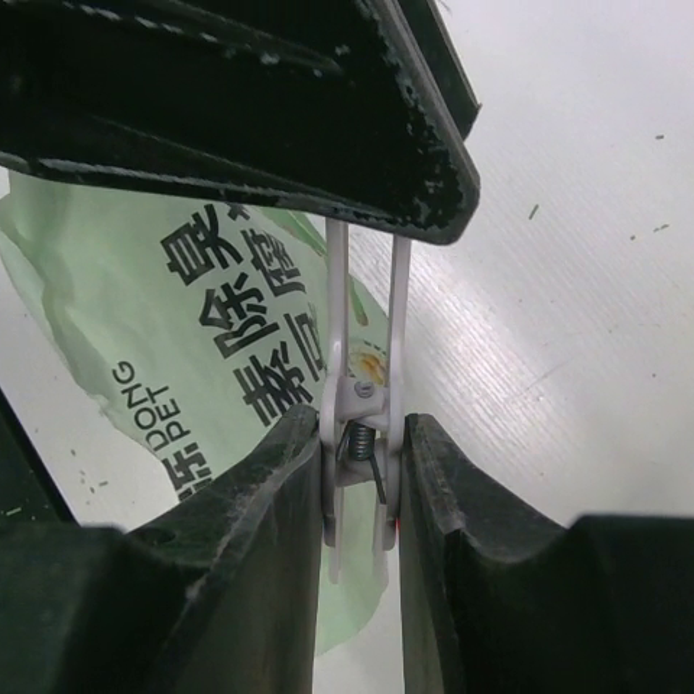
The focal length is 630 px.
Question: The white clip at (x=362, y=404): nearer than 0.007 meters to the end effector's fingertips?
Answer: Nope.

